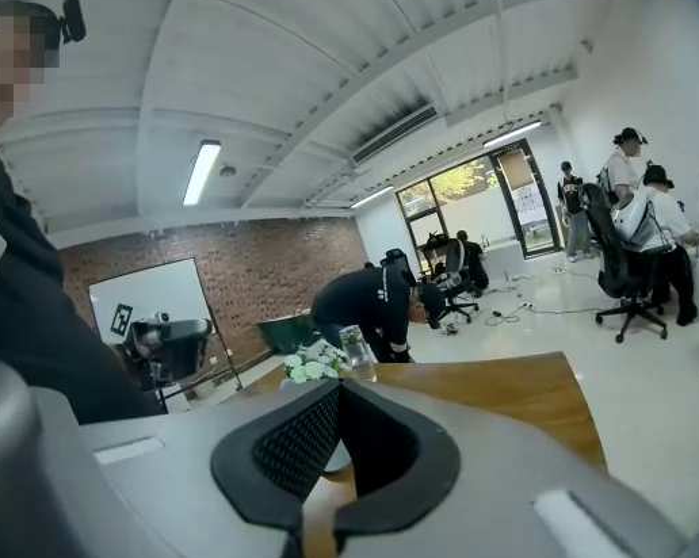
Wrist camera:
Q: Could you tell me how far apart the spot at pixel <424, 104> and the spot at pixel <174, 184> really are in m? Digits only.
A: 3.69
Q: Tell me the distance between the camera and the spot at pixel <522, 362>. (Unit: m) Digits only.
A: 0.39
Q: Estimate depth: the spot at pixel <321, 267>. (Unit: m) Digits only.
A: 4.68
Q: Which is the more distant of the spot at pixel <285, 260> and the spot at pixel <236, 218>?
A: spot at pixel <285, 260>
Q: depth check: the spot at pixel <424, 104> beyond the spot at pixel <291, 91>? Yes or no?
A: yes
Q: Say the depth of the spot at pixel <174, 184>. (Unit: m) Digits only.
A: 2.13
